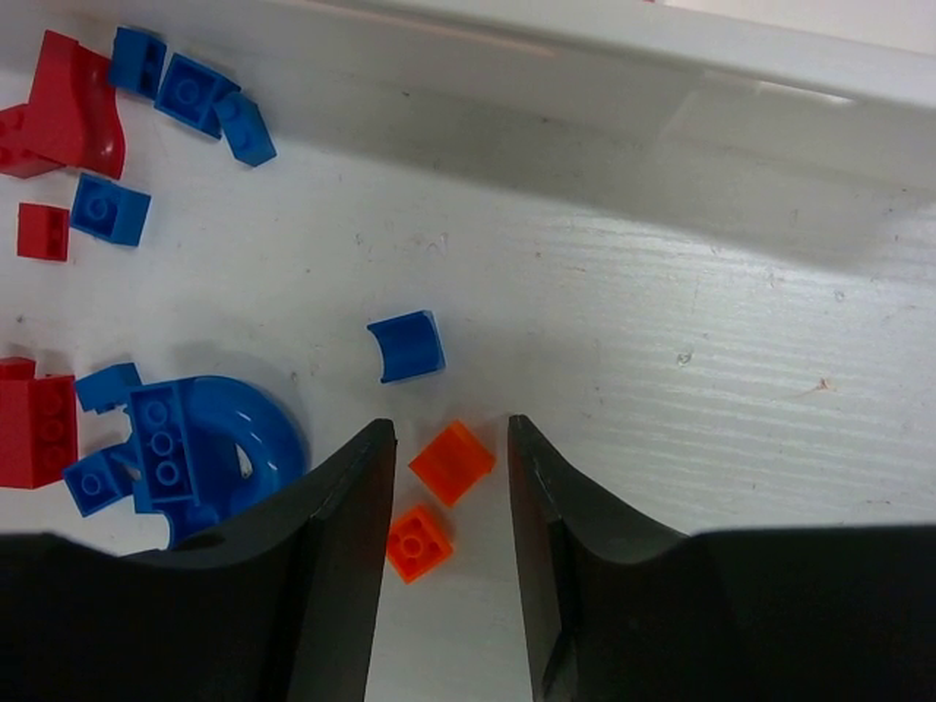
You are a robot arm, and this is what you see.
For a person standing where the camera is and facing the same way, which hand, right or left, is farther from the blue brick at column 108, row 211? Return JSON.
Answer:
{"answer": "right"}
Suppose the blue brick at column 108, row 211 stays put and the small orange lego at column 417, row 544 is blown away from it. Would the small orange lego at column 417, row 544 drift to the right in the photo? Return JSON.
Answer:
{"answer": "yes"}
